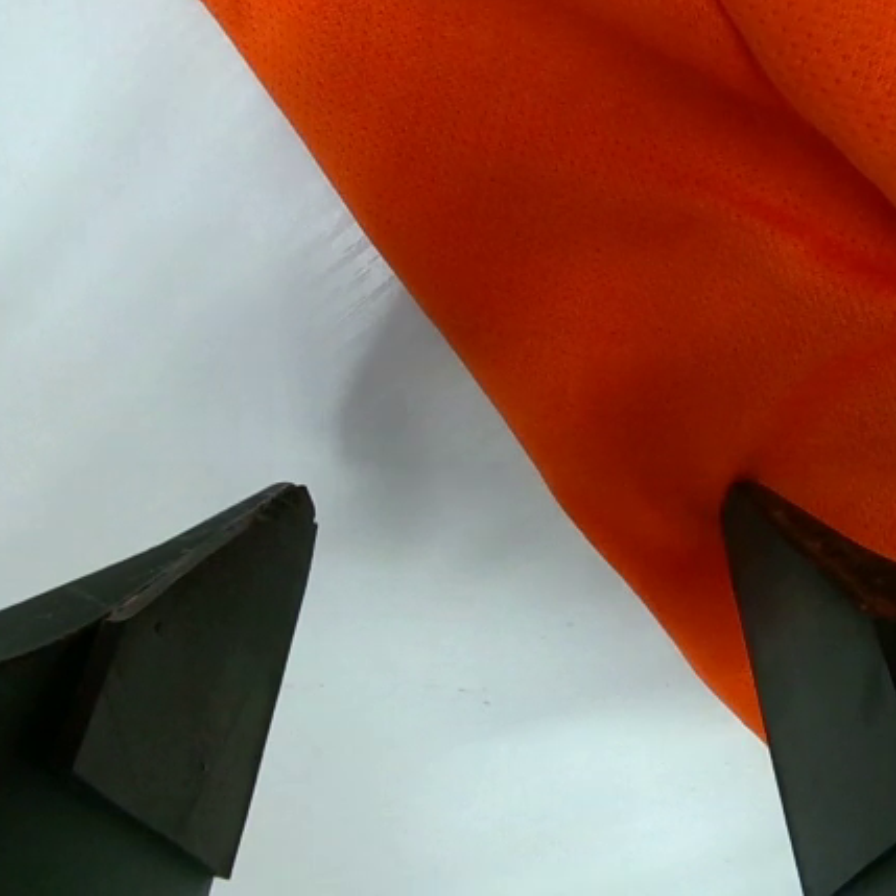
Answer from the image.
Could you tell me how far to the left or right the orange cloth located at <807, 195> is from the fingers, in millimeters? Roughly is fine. 43 millimeters right.
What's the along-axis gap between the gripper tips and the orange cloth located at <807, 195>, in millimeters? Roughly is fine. 14 millimeters.
